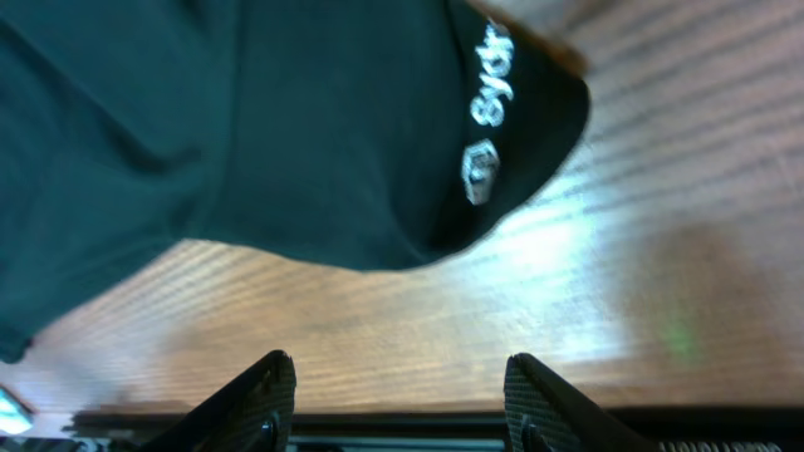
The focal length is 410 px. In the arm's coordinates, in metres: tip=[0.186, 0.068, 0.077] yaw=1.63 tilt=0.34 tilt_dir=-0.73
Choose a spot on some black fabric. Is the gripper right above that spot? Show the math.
Black fabric: pixel (253, 123)
Where the gripper would land: (448, 196)
Offset right in the image ~ -0.080 m
Offset up in the image ~ 0.019 m
Image right, in the arm's axes = (cos(yaw), sin(yaw)) = (cos(1.63), sin(1.63)) = (-0.059, 0.998)
Image up, in the arm's axes = (-sin(yaw), cos(yaw)) = (-0.998, -0.059)
Move = offset right * image right + offset up * image up = -0.080 * (-0.059, 0.998) + 0.019 * (-0.998, -0.059) = (-0.014, -0.081) m
New position = tip + move = (0.186, 0.068) + (-0.014, -0.081) = (0.172, -0.013) m
Distance to move = sqrt((-0.014)**2 + (-0.081)**2) = 0.082 m
Lined up (within 0.02 m)? 0.082 >= 0.02, so no
